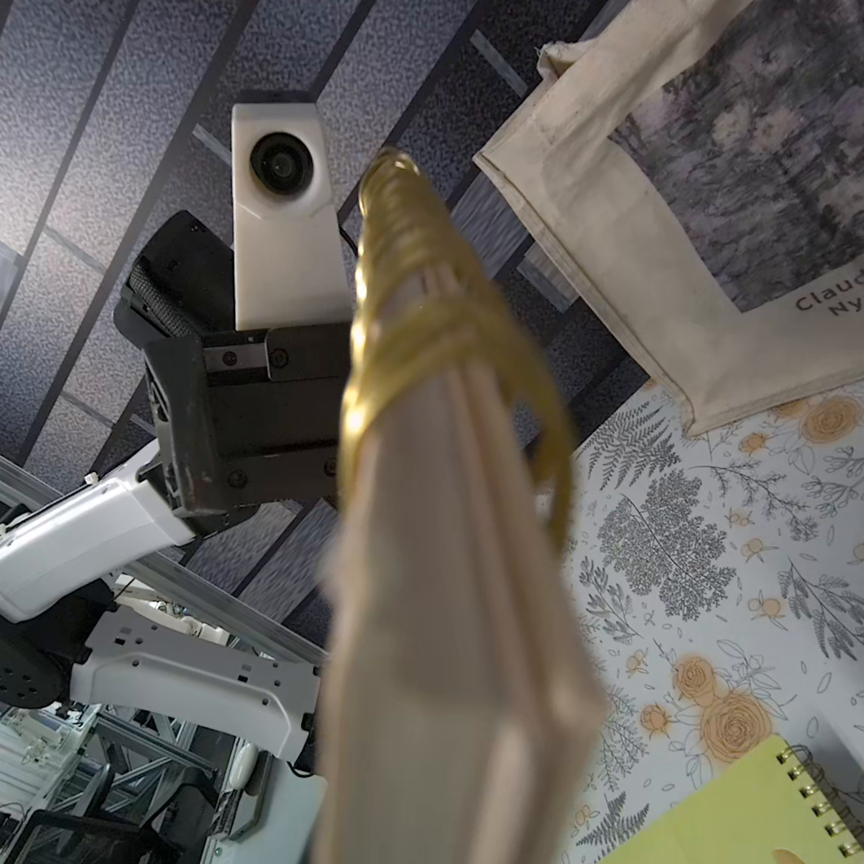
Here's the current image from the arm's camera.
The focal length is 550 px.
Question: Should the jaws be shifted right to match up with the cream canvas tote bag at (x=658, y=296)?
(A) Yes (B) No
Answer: A

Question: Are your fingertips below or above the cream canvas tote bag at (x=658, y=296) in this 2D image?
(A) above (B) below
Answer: B

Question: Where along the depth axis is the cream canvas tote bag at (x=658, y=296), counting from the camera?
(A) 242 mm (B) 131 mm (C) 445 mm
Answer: C

